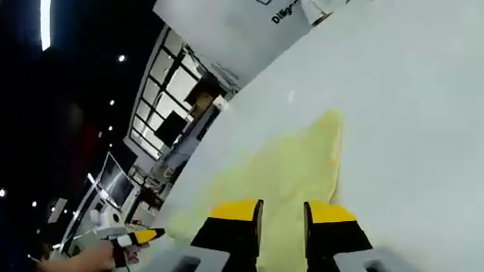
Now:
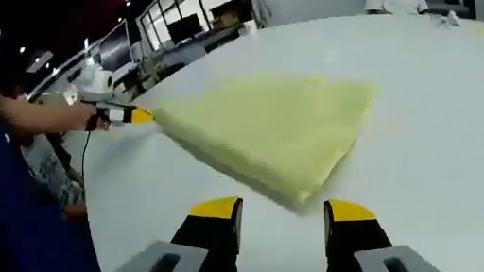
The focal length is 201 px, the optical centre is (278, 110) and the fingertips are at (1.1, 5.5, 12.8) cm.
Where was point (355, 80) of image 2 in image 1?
[321, 113]
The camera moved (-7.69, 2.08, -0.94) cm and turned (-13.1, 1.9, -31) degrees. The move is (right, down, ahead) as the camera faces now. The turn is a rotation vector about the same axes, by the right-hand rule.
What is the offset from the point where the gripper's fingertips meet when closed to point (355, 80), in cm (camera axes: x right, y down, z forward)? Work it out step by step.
Match in image 1: (321, 113)
Lens distortion: too large to triangulate
Estimated depth ≈ 32.7 cm
Right of the camera ≈ 13.5 cm
Down from the camera ≈ -5.1 cm
Offset = (right, down, depth) − fingertips = (13.5, -5.1, 32.7) − (1.1, 5.5, 12.8) = (12.4, -10.6, 19.9) cm
Would the fingertips close on that exact spot? no
